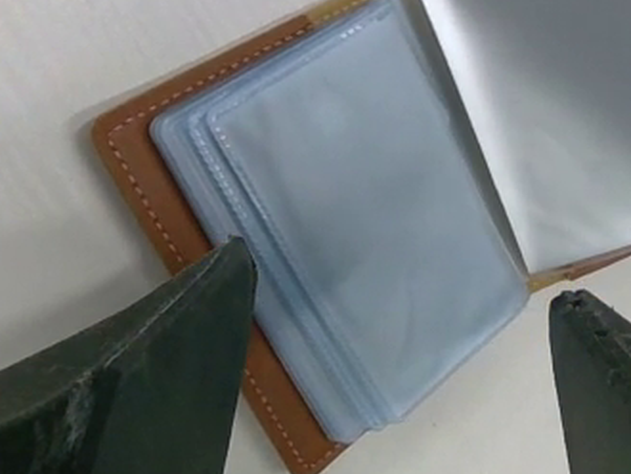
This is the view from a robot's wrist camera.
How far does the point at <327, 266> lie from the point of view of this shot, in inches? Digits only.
7.1
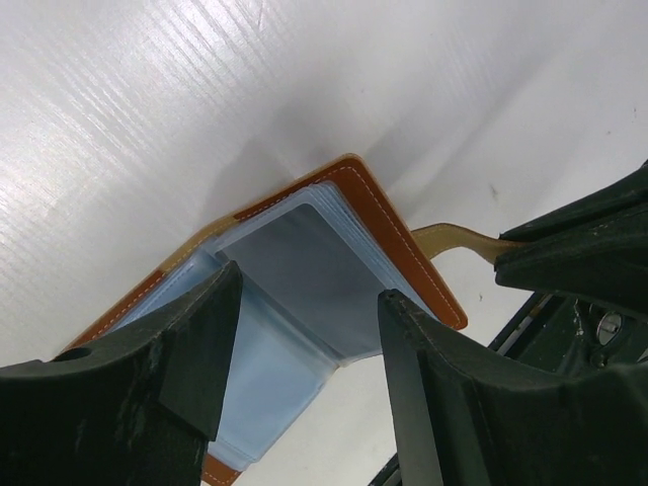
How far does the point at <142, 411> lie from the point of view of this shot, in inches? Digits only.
2.8
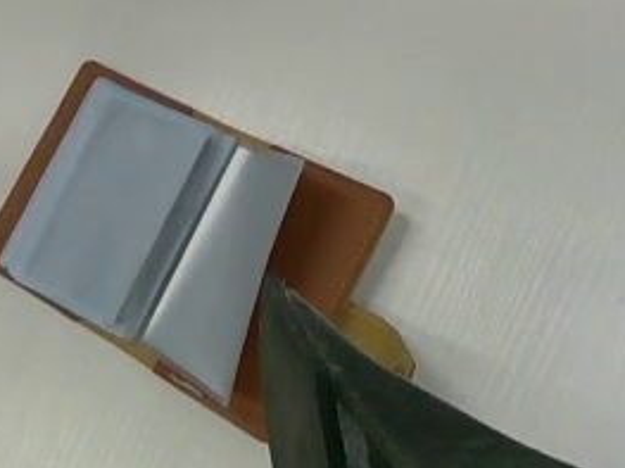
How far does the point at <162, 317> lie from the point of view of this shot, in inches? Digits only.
14.7
